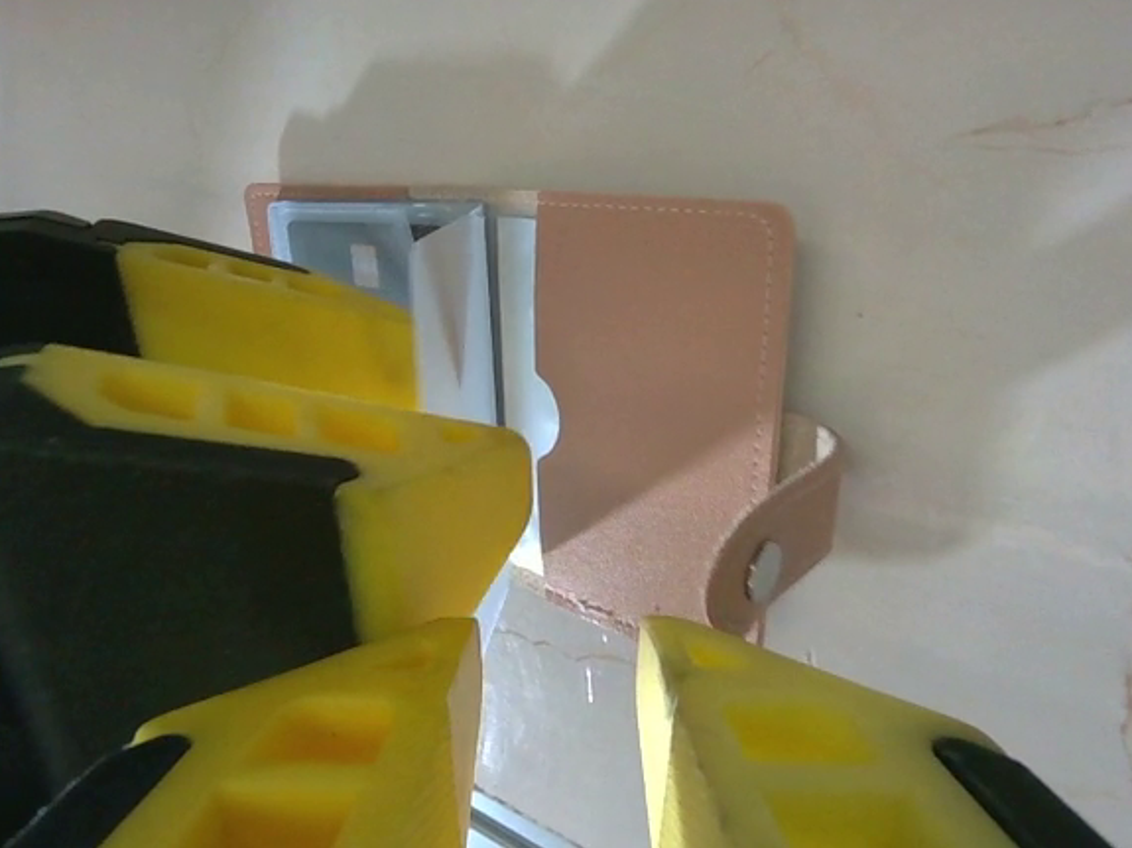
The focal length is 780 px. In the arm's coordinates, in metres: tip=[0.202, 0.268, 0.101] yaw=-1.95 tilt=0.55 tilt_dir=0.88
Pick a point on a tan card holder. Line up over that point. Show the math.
Tan card holder: at (686, 496)
Where the gripper would land: (748, 451)
Gap right in the image ≈ -0.012 m
Gap up in the image ≈ -0.015 m
Image right, in the arm's axes = (cos(yaw), sin(yaw)) = (cos(-1.95), sin(-1.95)) = (-0.370, -0.929)
Image up, in the arm's axes = (-sin(yaw), cos(yaw)) = (0.929, -0.370)
Move = gap right × image right + gap up × image up = -0.012 × (-0.370, -0.929) + (-0.015) × (0.929, -0.370) = (-0.009, 0.017) m
Target = tip + move = (0.202, 0.268) + (-0.009, 0.017) = (0.193, 0.285) m
Distance to move = √((-0.009)² + 0.017²) = 0.019 m
Lined up before moving (within 0.02 m)? 0.019 < 0.02, so yes
